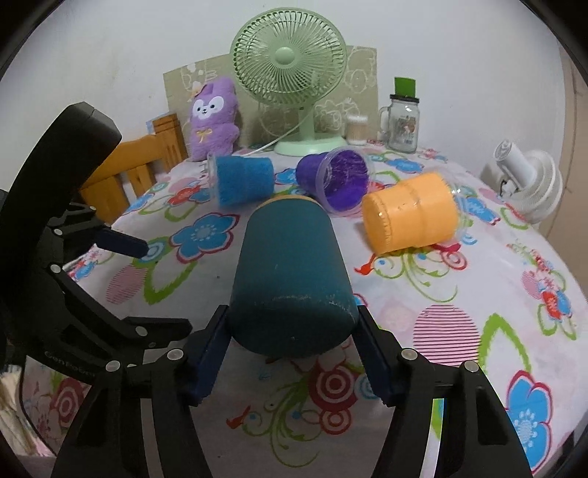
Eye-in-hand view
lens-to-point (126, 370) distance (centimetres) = 6.1
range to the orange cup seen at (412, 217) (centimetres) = 15.8
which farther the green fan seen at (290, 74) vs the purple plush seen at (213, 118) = purple plush
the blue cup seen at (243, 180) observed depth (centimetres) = 25.4
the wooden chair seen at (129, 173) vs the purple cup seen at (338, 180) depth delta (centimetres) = 31.8
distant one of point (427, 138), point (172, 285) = point (427, 138)
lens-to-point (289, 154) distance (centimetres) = 45.7
